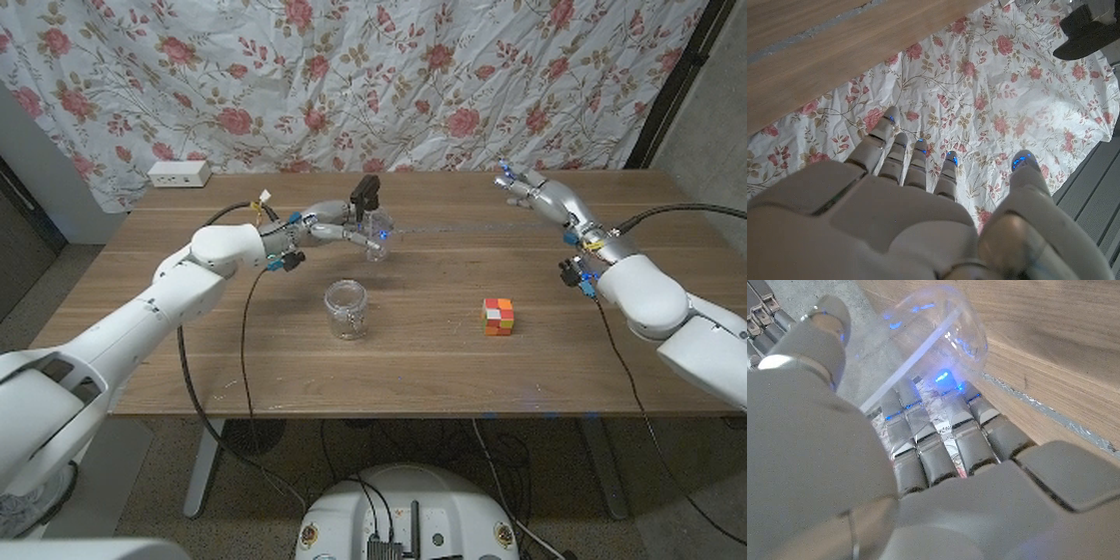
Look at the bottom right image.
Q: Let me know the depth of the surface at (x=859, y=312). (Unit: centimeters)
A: The camera is 90.1 cm from the surface at (x=859, y=312).
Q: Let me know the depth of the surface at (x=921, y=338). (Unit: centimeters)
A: The camera is 14.2 cm from the surface at (x=921, y=338).
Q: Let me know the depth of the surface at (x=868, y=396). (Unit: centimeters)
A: The camera is 13.9 cm from the surface at (x=868, y=396).
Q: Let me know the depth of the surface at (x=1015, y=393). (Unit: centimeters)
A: The camera is 33.7 cm from the surface at (x=1015, y=393).
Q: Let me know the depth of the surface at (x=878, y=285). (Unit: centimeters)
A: The camera is 63.1 cm from the surface at (x=878, y=285).
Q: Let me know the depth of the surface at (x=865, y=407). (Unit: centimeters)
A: The camera is 13.9 cm from the surface at (x=865, y=407).
